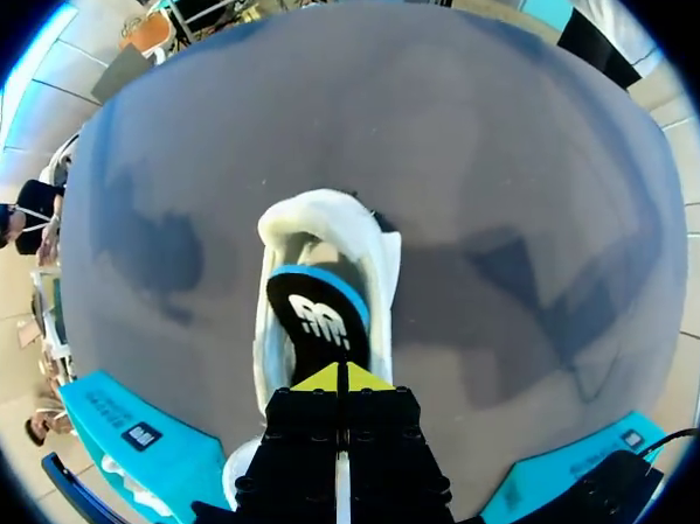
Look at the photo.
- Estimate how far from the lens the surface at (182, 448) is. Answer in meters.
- around 0.197 m
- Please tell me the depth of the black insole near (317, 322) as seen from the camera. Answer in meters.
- around 0.128 m
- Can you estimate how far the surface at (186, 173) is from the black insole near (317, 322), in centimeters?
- around 25.3 cm
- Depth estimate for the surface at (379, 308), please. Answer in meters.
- around 0.120 m
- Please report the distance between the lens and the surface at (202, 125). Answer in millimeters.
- around 234 mm
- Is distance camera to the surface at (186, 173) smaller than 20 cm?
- no
